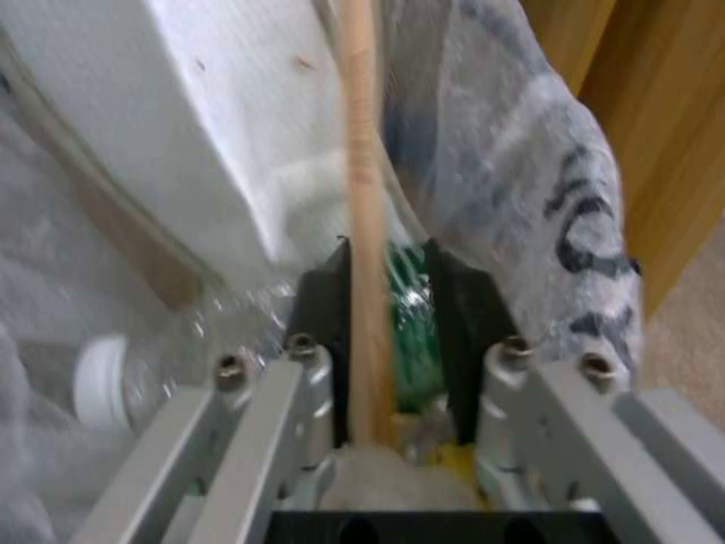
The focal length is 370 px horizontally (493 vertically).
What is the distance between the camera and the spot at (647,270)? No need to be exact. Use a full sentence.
The z-distance from the camera to the spot at (647,270) is 476 mm.

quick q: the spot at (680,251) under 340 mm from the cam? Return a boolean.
false

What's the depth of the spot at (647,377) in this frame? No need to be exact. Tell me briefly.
The spot at (647,377) sits 547 mm from the camera.

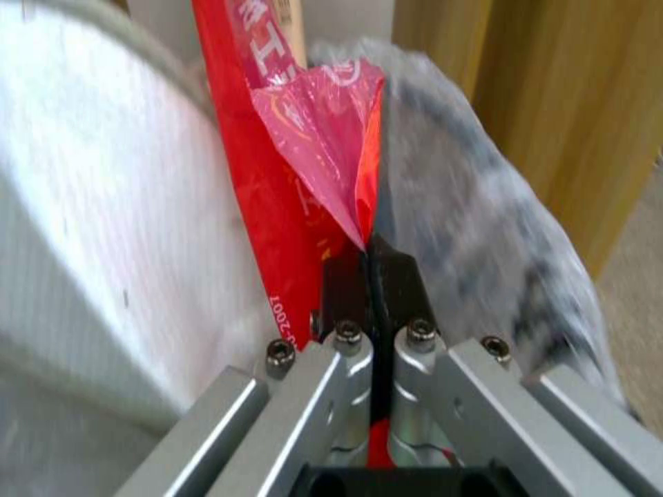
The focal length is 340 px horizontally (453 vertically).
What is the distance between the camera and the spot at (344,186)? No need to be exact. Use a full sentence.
The z-distance from the camera to the spot at (344,186) is 126 mm.

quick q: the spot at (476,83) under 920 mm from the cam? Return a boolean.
true

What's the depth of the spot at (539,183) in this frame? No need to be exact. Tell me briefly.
The spot at (539,183) sits 460 mm from the camera.

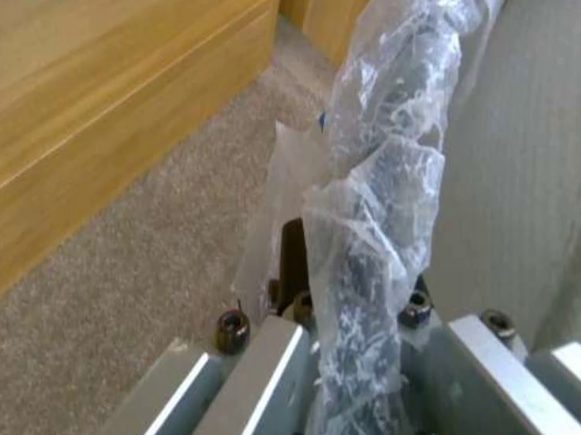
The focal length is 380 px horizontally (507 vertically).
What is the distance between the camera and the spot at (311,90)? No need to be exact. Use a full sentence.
The z-distance from the camera to the spot at (311,90) is 512 mm.

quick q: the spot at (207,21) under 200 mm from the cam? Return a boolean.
false

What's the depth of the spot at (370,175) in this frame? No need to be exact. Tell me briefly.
The spot at (370,175) sits 104 mm from the camera.

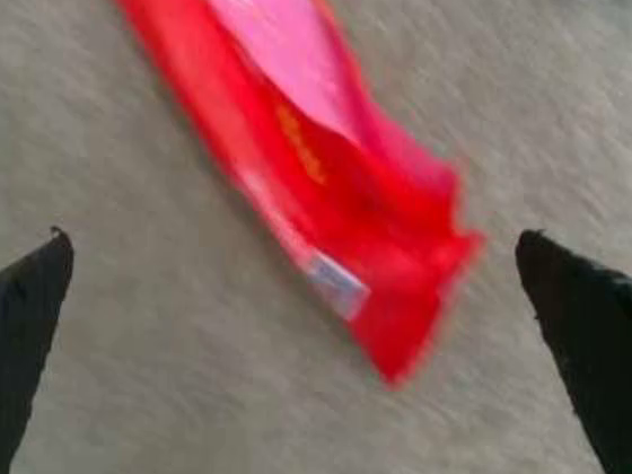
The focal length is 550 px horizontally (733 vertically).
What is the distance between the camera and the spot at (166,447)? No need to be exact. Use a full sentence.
The z-distance from the camera to the spot at (166,447) is 212 mm.

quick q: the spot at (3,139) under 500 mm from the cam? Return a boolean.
true

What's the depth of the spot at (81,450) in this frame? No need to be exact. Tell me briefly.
The spot at (81,450) sits 209 mm from the camera.

